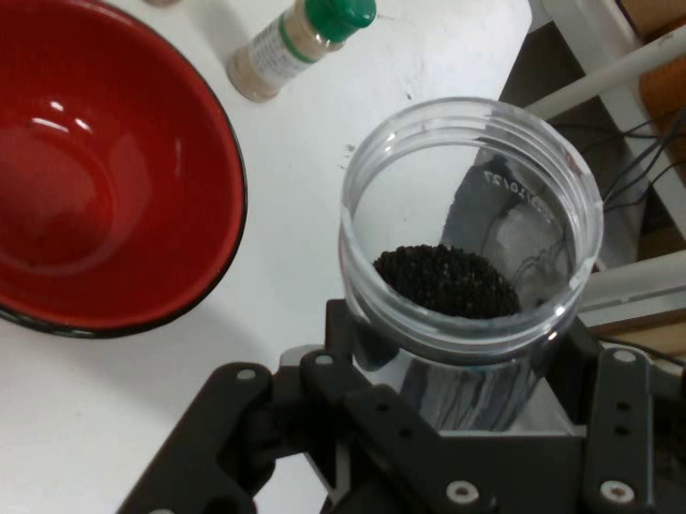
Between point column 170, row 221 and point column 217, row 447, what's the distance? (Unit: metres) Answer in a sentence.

It's about 0.226 metres.

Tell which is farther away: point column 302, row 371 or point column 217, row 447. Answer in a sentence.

It would be point column 302, row 371.

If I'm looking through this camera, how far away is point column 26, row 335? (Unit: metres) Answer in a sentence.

Point column 26, row 335 sits about 0.293 metres away.

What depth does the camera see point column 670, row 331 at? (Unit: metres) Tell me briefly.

Close to 1.520 metres.

